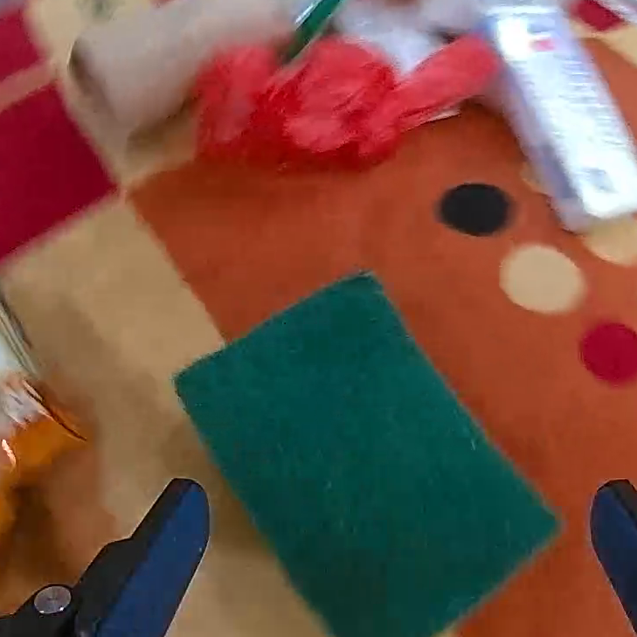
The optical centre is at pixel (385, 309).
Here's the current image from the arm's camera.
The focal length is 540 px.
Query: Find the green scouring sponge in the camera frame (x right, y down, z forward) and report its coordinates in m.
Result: (-0.006, 0.030, 0.132)
